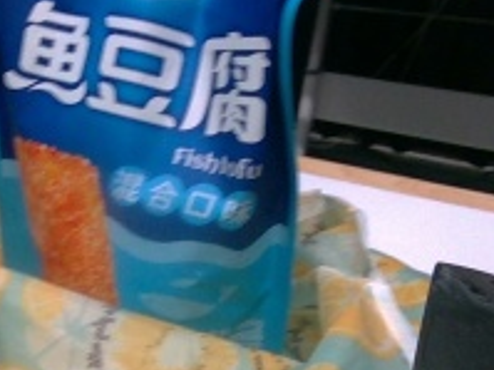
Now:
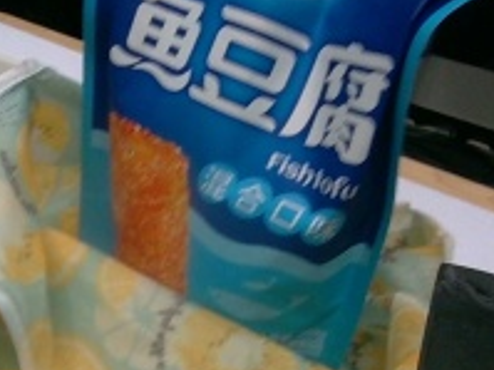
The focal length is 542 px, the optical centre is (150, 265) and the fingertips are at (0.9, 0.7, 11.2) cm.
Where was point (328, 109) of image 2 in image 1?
[221, 97]
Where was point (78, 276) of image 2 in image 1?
[3, 301]
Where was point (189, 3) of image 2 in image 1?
[74, 20]
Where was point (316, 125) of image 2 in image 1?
[212, 114]
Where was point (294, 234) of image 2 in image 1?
[210, 222]
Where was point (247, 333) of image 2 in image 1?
[183, 331]
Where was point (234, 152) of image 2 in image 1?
[140, 153]
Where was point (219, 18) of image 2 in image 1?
[104, 28]
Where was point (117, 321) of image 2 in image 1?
[50, 340]
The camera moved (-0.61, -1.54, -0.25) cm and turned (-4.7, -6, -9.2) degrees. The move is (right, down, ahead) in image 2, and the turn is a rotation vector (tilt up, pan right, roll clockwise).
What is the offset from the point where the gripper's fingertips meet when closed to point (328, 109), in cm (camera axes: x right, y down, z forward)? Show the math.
Match in image 1: (221, 97)
Lens distortion: small
Without the rotation = (221, 97) rotated by (4.7, 6, 9.2) degrees = (314, 62)
Shift in y = 62 − 109 = -47 px
Pixels from centre = 62 − 265 = -203 px
Depth = (focal length × move down − pixels from centre × move ahead) ÷ shift = (542 × (-1.54) − (-203) × (-0.25)) ÷ (-47) = (-834.68 − 50.75) ÷ (-47) = -885.43 ÷ (-47) = 18.8 cm
Right of the camera = (x − centre x) × depth ÷ focal length = (328 − 150) × 18.8 ÷ 542 = 6.2 cm
Down from the camera = (y − centre y) × depth ÷ focal length = (109 − 265) × 18.8 ÷ 542 = -5.4 cm
From the fingertips = (right, down, depth) − fingertips = (6.2, -5.4, 18.8) − (0.9, 0.7, 11.2) = (5.3, -6.1, 7.6) cm
Between the fingers? no
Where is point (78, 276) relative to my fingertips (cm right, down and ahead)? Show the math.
Match in image 1: (3, 301)
Lens distortion: small
Without the rotation = (3, 301) rotated by (4.7, 6, 9.2) degrees = (62, 237)
Shift in y = 237 − 276 = -39 px
Pixels from centre = 237 − 265 = -28 px
Depth = (focal length × move down − pixels from centre × move ahead) ÷ shift = (542 × (-1.54) − (-28) × (-0.25)) ÷ (-39) = (-834.68 − 7) ÷ (-39) = -841.68 ÷ (-39) = 21.6 cm
Right of the camera = (x − centre x) × depth ÷ focal length = (78 − 150) × 21.6 ÷ 542 = -2.9 cm
Down from the camera = (y − centre y) × depth ÷ focal length = (276 − 265) × 21.6 ÷ 542 = 0.4 cm
From the fingertips = (right, down, depth) − fingertips = (-2.9, 0.4, 21.6) − (0.9, 0.7, 11.2) = (-3.8, -0.3, 10.4) cm
Between the fingers? no
